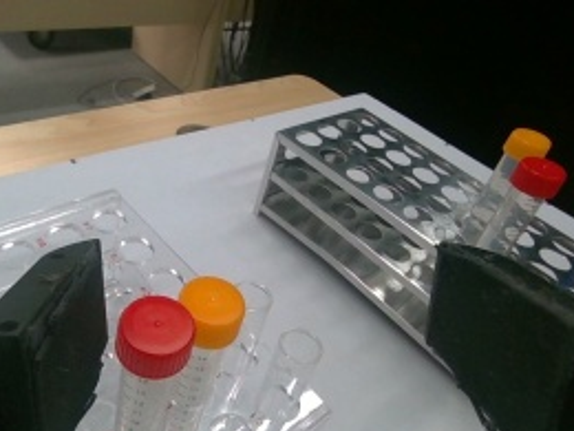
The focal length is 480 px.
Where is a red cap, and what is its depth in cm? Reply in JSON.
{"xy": [155, 337], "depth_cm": 12.4}
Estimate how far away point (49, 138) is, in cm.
44.3
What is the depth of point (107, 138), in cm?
46.0
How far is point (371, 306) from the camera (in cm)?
33.1
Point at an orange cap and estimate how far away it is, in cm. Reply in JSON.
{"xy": [210, 310], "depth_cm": 14.2}
